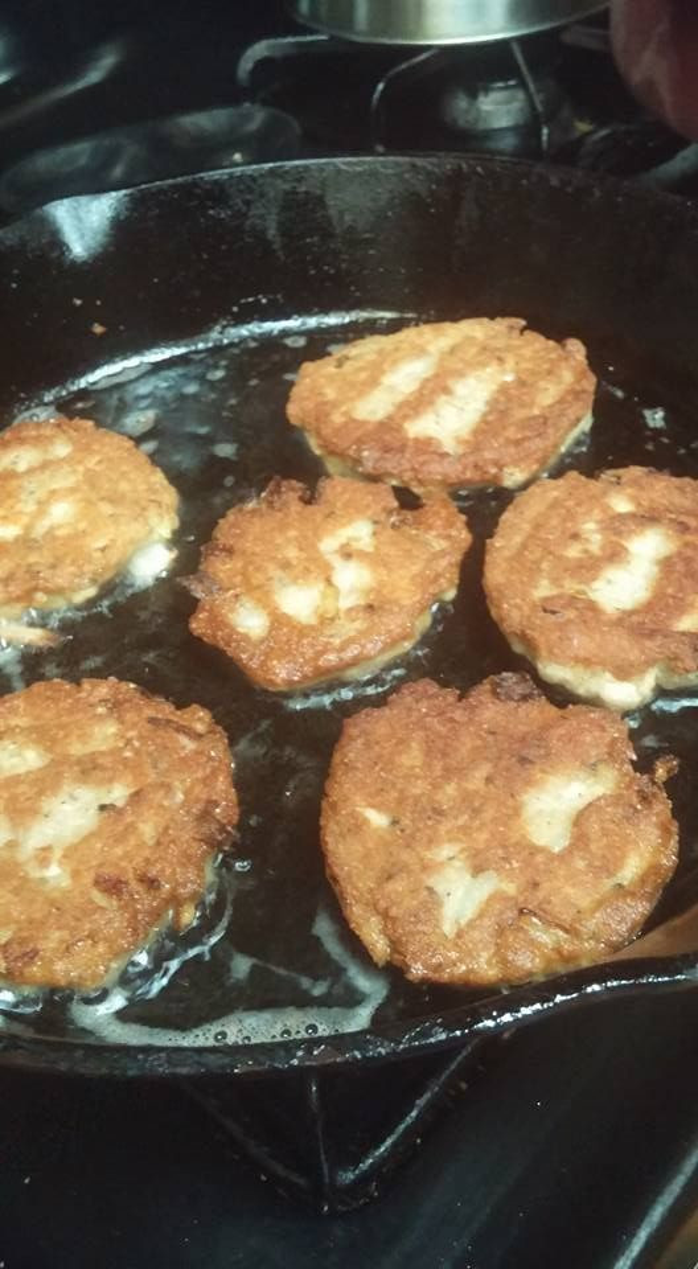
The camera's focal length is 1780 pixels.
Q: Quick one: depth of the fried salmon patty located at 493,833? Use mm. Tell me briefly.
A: Along the camera's viewing axis, the fried salmon patty located at 493,833 is 410 mm out.
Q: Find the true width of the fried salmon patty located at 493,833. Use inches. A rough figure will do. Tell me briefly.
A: The real-world width of the fried salmon patty located at 493,833 is close to 3 in.
